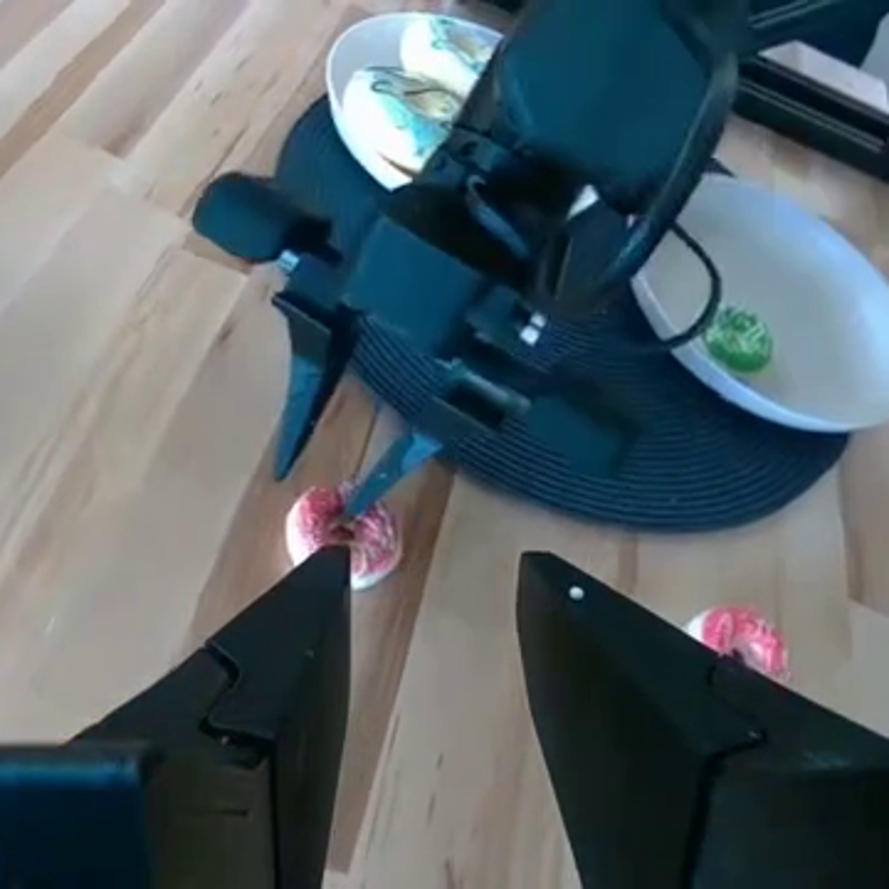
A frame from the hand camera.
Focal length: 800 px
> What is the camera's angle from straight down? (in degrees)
About 39 degrees.
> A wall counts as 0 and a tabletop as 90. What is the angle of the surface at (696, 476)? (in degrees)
About 89 degrees.
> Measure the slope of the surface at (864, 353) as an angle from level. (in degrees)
About 33 degrees.
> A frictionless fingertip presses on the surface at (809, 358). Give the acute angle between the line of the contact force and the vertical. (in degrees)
About 9 degrees.
